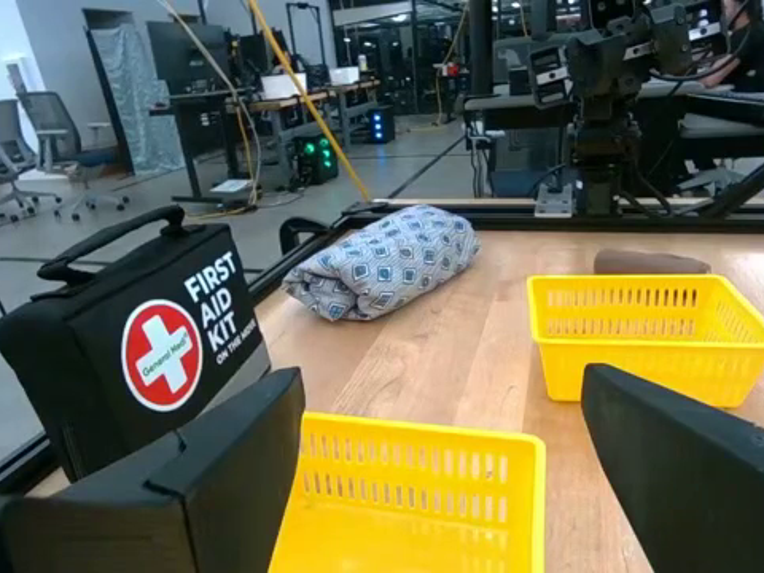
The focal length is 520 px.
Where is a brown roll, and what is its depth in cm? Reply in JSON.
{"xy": [613, 261], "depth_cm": 58.3}
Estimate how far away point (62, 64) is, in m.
4.762
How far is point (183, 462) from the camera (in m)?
0.065
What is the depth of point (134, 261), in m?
0.320
